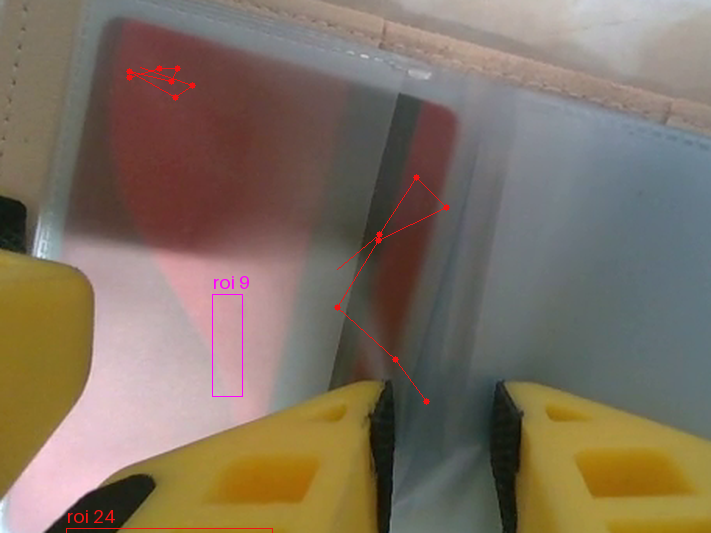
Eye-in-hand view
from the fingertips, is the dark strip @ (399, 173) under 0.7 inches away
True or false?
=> False.
